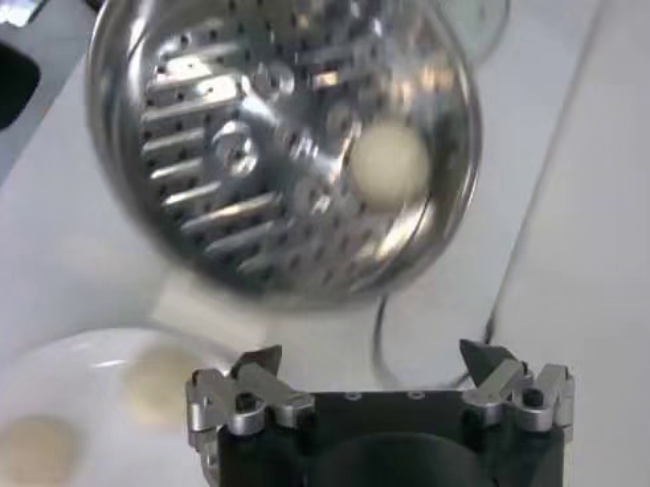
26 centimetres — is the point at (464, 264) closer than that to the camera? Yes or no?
No
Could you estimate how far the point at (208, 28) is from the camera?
Somewhere near 38.2 centimetres.
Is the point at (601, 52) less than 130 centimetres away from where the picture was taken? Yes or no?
Yes
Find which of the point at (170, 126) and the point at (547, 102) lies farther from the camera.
The point at (547, 102) is deeper.
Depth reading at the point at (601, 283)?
Roughly 56.2 centimetres.
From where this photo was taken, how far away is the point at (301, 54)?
About 40.1 centimetres from the camera.
